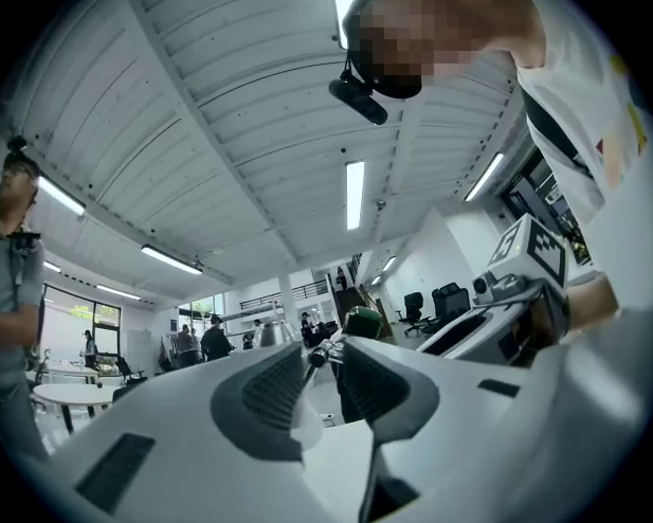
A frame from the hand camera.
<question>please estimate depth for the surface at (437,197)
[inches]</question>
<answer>It's about 116.8 inches away.</answer>
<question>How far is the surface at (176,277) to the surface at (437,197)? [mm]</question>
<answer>Roughly 6107 millimetres in a straight line.</answer>
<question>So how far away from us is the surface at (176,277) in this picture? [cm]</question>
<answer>Roughly 280.0 centimetres.</answer>
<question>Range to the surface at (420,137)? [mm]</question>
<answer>1648 millimetres.</answer>
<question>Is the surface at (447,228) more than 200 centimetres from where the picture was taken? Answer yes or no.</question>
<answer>yes</answer>
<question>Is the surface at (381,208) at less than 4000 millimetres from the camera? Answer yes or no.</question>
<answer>yes</answer>
